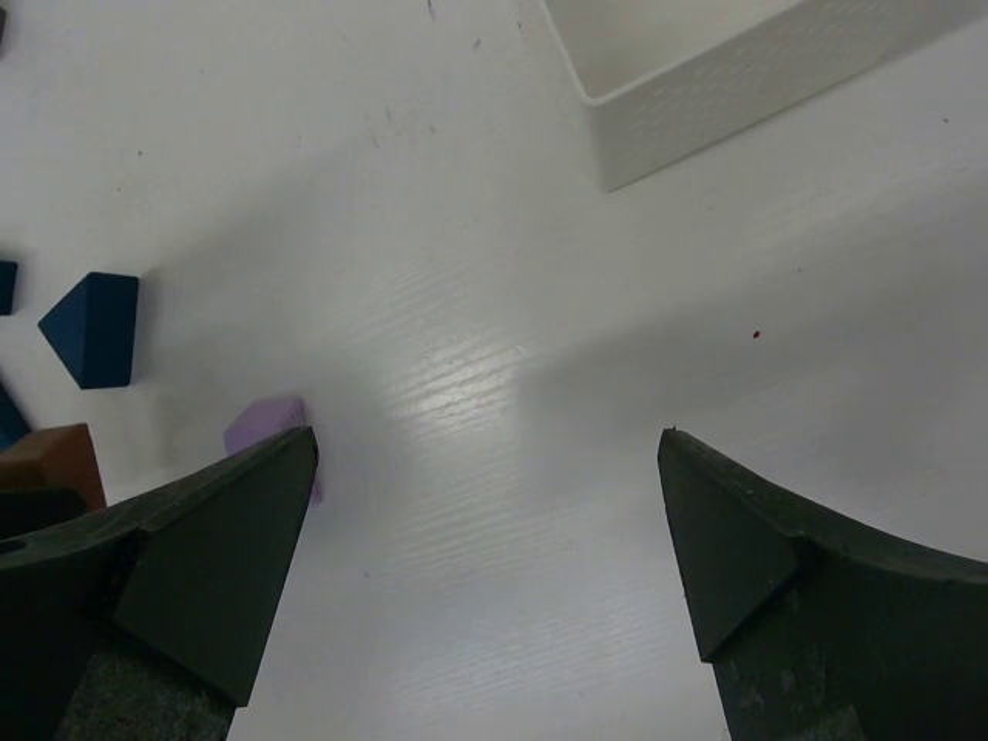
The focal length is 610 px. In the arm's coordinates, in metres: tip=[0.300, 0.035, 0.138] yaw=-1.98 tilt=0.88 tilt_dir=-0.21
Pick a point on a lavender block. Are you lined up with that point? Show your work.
Lavender block: at (272, 416)
Where the gripper would land if lowered vertically: (559, 405)
Gap right in the picture: about -0.129 m
Gap up in the picture: about -0.007 m
Picture right, in the arm's axes = (cos(yaw), sin(yaw)) = (cos(-1.98), sin(-1.98)) = (-0.398, -0.917)
Picture up, in the arm's axes = (-sin(yaw), cos(yaw)) = (0.917, -0.398)
Move = gap right * picture right + gap up * picture up = -0.129 * (-0.398, -0.917) + (-0.007) * (0.917, -0.398) = (0.045, 0.121) m
Target = tip + move = (0.300, 0.035) + (0.045, 0.121) = (0.345, 0.156) m
Length of the move = sqrt(0.045^2 + 0.121^2) = 0.129 m
Lined up (within 0.02 m)? 0.129 >= 0.02, so no
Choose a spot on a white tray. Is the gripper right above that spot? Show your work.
White tray: at (673, 76)
Where the gripper would land if lowered vertically: (559, 405)
Gap right in the picture: about 0.046 m
Gap up in the picture: about 0.097 m
Picture right, in the arm's axes = (cos(yaw), sin(yaw)) = (cos(-1.98), sin(-1.98)) = (-0.398, -0.917)
Picture up, in the arm's axes = (-sin(yaw), cos(yaw)) = (0.917, -0.398)
Move = gap right * picture right + gap up * picture up = 0.046 * (-0.398, -0.917) + 0.097 * (0.917, -0.398) = (0.071, -0.081) m
Target = tip + move = (0.300, 0.035) + (0.071, -0.081) = (0.371, -0.046) m
Length of the move = sqrt(0.071^2 + (-0.081)^2) = 0.108 m
Lined up (within 0.02 m)? 0.108 >= 0.02, so no
